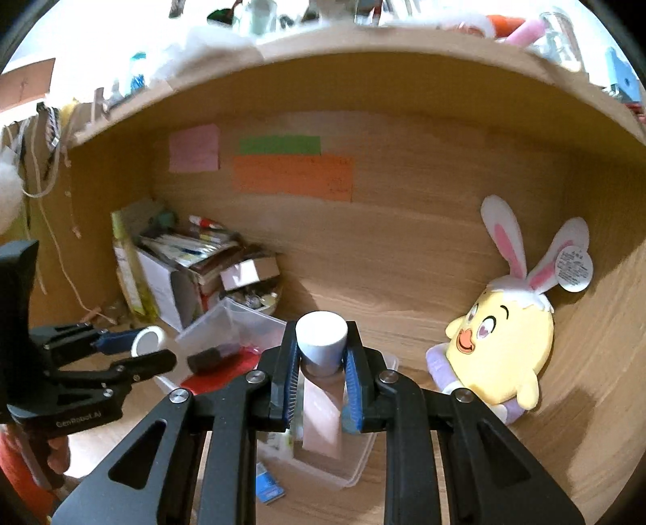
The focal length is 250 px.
How distant is the yellow plush chick located at 501,351 from the white-capped tube located at 321,337? Tell me briefly.
Around 8.7 in.
Depth of the yellow plush chick located at 501,351 from the viewer? Tell me briefly.
About 7.8 in from the camera.
In this picture, how far from the camera is the white-capped tube located at 321,337? Tell me briefly.
Around 4.0 in.
In this picture, how far from the camera is the spot at pixel 240,246? Tell me briefly.
Roughly 16.8 in from the viewpoint.
ok so the spot at pixel 481,396 and the spot at pixel 449,298, which one is further away from the camera in this shot
Tell me briefly.
The spot at pixel 449,298.
